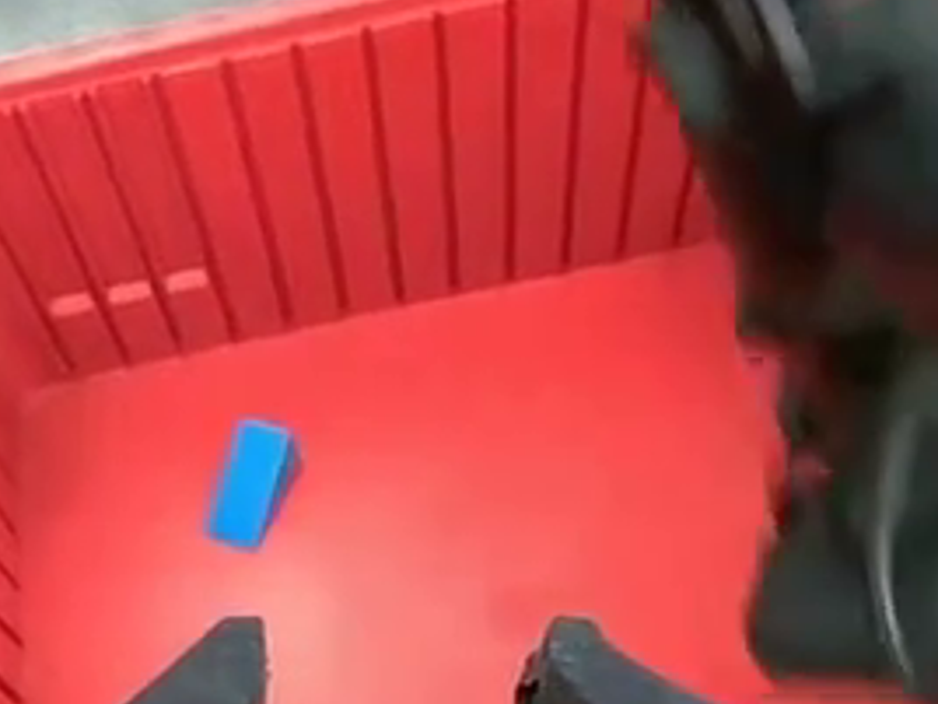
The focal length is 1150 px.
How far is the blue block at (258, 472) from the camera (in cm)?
59.4
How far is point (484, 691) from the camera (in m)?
0.536
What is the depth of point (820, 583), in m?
0.330
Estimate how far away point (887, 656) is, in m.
0.313
